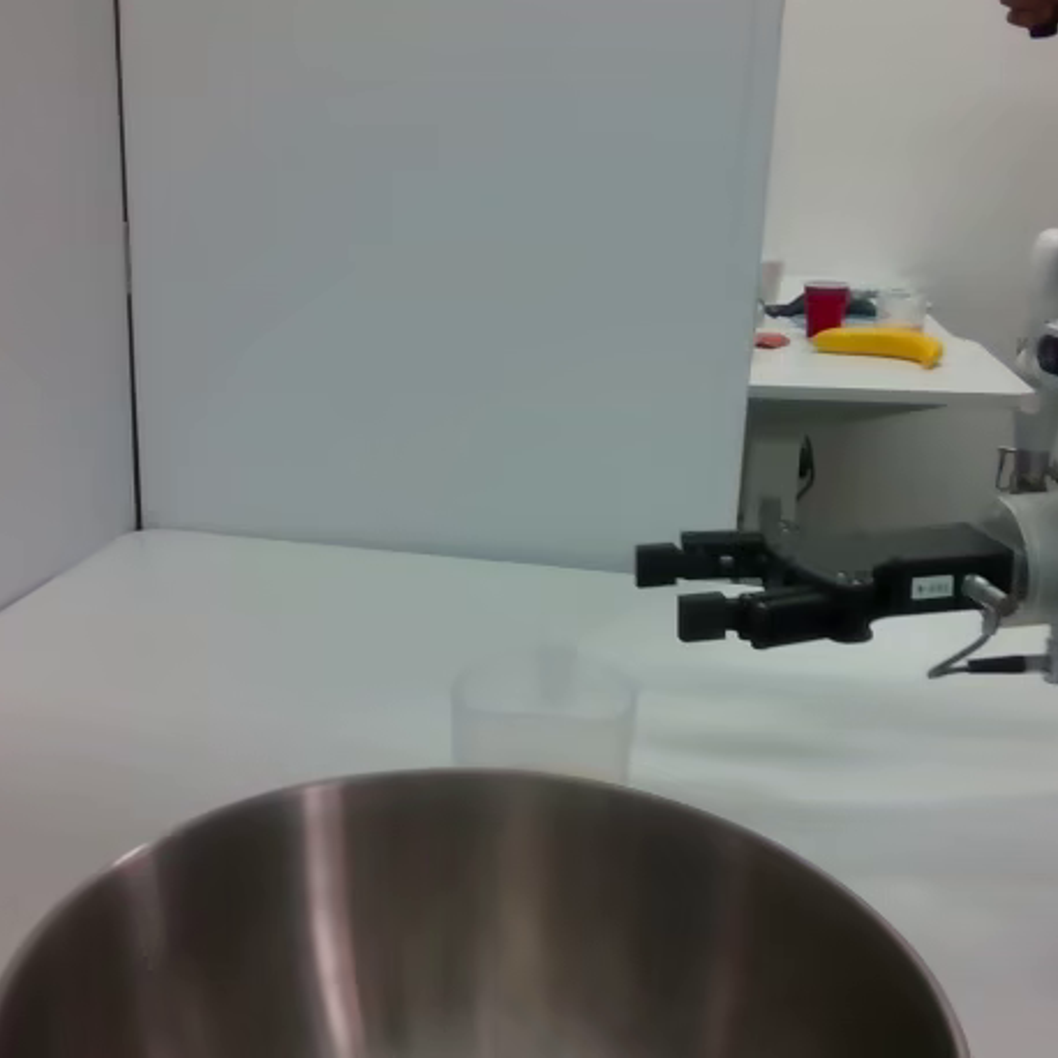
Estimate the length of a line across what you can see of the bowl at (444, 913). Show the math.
Actual span ≈ 19.6 cm
Edge pixels: (54, 913), (874, 913)
Apparent span = 874 − 54 = 820 px
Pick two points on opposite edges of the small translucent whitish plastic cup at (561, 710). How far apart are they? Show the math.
Actual span ≈ 6.7 cm
Edge pixels: (454, 699), (634, 718)
Apparent span = √((634 − 454)² + (718 − 699)²) = 181 px
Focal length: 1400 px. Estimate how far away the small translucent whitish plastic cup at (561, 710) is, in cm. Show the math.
Distance from the camera = focal length × actual span / apparent span = 1400 × 6.7 / 181 = 51.8 cm
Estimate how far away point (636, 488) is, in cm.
87.7
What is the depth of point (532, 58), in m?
0.806
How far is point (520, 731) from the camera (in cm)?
51.0
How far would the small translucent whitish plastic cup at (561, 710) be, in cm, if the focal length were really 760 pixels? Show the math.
Distance from the camera = focal length × actual span / apparent span = 760 × 6.7 / 181 = 28.1 cm
